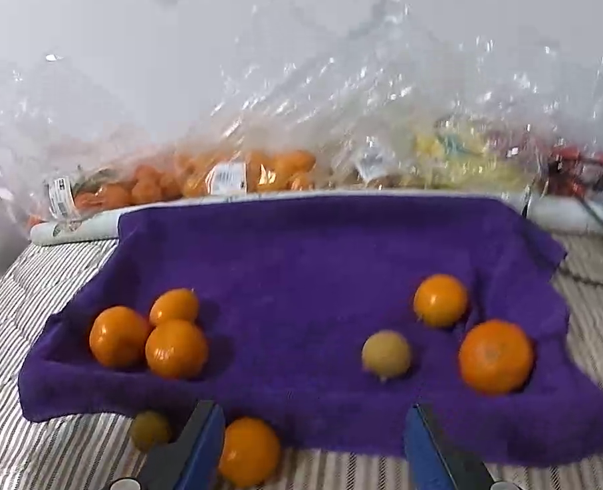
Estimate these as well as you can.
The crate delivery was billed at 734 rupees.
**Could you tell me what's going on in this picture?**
A gripper reaches toward orange and brownish round fruits on and in front of a purple cloth, with clear plastic bags of produce behind it.

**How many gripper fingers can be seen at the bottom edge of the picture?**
Two gripper fingers are visible at the bottom edge.

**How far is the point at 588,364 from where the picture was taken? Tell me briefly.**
8.2 inches from the camera.

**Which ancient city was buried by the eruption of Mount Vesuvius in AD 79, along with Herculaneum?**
Pompeii was buried along with Herculaneum.

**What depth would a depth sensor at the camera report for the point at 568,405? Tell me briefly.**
Around 6.2 inches.

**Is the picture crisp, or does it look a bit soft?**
It looks a bit soft, with fine details somewhat blurred.

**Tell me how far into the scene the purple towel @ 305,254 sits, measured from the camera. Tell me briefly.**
13.5 inches, roughly.

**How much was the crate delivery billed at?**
It was billed at 734 rupees.

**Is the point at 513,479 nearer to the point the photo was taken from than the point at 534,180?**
yep

